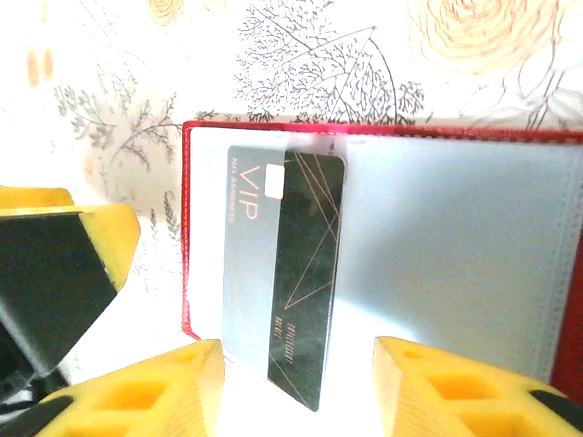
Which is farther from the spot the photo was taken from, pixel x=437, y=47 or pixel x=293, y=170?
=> pixel x=293, y=170
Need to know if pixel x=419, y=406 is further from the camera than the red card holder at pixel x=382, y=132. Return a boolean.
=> false
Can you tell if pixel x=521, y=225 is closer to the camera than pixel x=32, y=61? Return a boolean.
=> true
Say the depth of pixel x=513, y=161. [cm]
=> approx. 8.6 centimetres
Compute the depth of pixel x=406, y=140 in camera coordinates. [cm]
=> approx. 10.2 centimetres
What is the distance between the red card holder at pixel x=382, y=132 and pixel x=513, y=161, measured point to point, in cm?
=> approx. 3.6 centimetres
